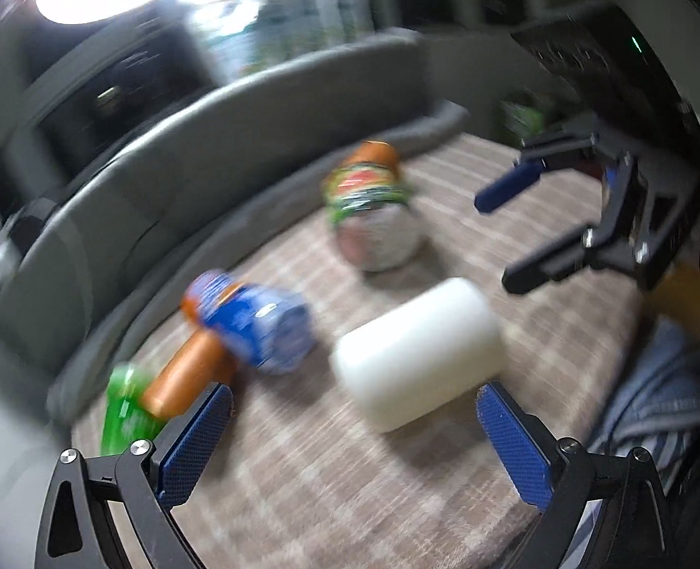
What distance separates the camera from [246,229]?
357mm

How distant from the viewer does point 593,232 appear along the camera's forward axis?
104mm

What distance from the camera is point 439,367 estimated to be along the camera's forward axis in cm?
15.9

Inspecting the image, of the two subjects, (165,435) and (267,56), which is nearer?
(165,435)

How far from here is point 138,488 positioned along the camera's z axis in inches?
1.78

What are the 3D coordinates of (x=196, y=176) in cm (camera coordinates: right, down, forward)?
(-19.1, -13.6, 31.9)

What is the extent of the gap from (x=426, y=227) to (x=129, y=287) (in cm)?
39.2

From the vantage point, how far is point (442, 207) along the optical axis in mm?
349

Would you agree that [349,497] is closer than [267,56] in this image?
Yes

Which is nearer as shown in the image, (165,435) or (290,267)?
(165,435)

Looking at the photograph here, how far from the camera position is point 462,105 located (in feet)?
1.760

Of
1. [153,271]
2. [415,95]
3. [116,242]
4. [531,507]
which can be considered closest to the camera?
[531,507]

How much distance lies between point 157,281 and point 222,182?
6.02 inches

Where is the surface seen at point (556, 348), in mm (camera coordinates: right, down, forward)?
(170, 51, 199)

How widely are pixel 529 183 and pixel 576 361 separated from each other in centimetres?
14.7

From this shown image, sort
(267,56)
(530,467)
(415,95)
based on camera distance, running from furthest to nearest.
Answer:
(415,95), (267,56), (530,467)

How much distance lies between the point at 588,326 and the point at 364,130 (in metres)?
0.415

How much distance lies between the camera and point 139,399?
0.668 feet

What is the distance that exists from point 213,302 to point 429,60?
1.774 ft

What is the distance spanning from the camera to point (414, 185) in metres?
0.394

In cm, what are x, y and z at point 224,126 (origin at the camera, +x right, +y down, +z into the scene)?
(-15.5, -19.6, 30.8)

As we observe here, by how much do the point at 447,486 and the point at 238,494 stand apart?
159 mm

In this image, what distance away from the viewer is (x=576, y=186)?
0.326 meters
